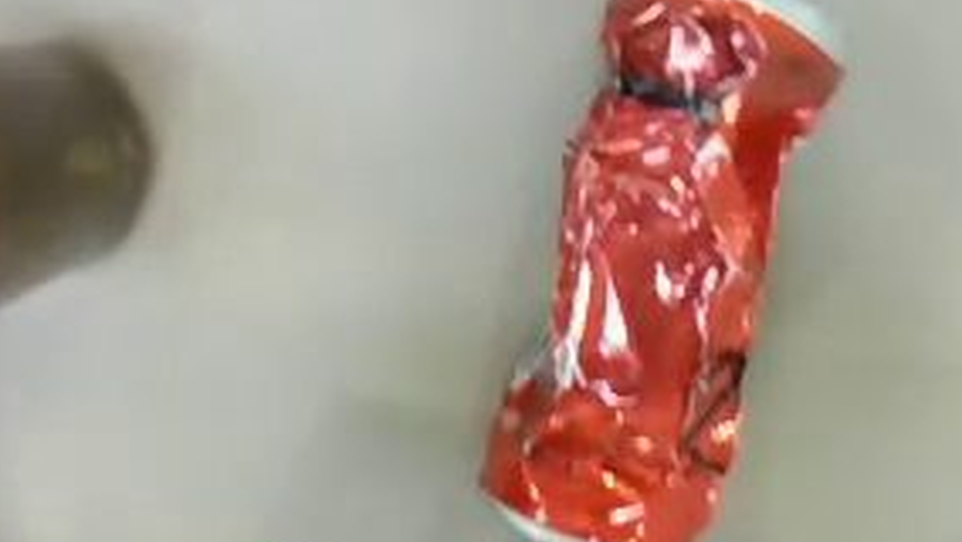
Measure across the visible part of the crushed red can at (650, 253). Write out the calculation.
Physical span ~ 4.4 cm
Endpoints: (561, 228), (763, 285)
Apparent span = sqrt((763 - 561)**2 + (285 - 228)**2) = 210 px
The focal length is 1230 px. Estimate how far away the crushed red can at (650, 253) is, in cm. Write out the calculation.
Depth = focal length * physical span / apparent span = 1230 * 4.4 / 210 = 25.8 cm
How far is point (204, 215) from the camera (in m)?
0.283
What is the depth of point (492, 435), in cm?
27.3
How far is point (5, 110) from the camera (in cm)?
19.9
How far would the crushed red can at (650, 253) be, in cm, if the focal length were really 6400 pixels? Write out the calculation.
Depth = focal length * physical span / apparent span = 6400 * 4.4 / 210 = 134.1 cm
